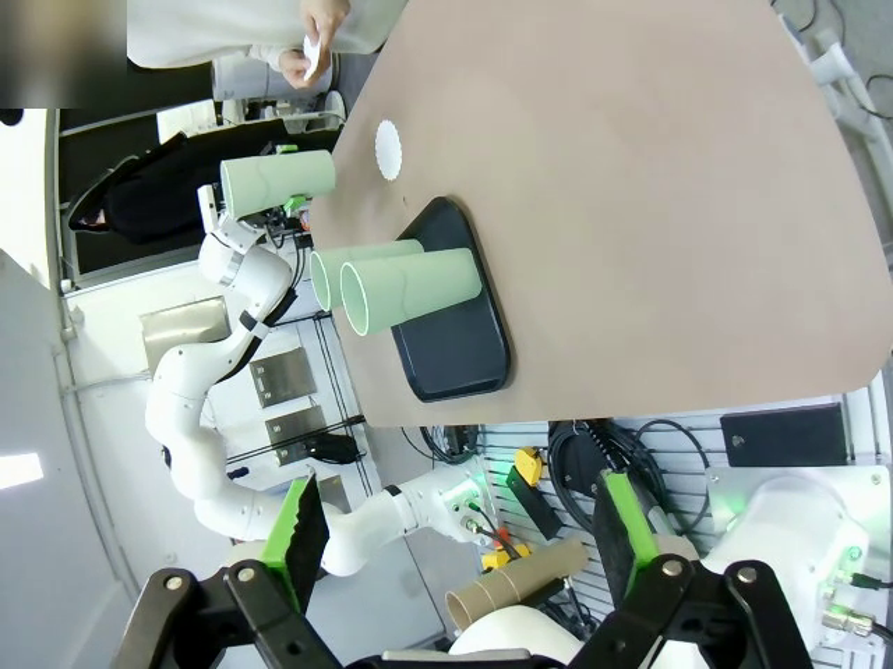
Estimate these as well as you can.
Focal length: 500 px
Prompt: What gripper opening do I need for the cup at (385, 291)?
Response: 6.9 cm

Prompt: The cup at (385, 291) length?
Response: 16.5 cm

